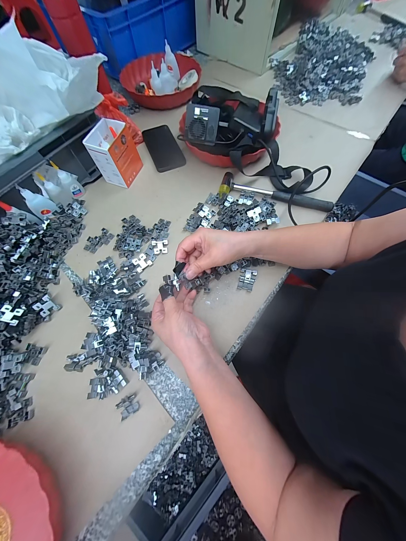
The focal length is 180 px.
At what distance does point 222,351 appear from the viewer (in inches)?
12.15

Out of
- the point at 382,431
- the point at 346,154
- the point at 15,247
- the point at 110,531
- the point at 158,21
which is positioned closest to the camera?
the point at 382,431

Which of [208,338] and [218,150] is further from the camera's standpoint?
[218,150]

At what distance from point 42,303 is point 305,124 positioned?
2.558 feet

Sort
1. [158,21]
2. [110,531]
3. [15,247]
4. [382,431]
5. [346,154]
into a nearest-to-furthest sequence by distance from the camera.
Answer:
[382,431] < [110,531] < [15,247] < [346,154] < [158,21]

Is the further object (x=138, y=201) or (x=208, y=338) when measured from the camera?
(x=138, y=201)

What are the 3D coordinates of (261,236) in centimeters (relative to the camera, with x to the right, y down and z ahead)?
(9.4, -5.4, 29.3)

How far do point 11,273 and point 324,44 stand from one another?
3.826ft

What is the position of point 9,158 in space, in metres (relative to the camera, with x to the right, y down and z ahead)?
(-0.342, -0.199, 0.324)

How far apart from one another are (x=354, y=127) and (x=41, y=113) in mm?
754

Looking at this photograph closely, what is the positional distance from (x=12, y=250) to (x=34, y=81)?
0.286 m

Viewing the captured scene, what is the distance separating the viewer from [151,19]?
595mm

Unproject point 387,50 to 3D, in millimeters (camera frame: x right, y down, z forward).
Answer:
(699, -832, 691)

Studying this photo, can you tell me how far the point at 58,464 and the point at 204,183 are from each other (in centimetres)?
57.9

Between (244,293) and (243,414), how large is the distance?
0.592 feet

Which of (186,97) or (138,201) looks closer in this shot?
(138,201)

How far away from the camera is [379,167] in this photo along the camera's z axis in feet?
2.196

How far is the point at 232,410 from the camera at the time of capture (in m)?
0.230

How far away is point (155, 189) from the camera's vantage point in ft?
1.478

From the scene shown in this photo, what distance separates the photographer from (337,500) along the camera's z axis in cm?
15.6

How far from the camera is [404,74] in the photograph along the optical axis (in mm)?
573

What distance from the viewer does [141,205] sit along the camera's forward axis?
1.411 feet

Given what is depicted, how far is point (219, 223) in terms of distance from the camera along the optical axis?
1.260 feet
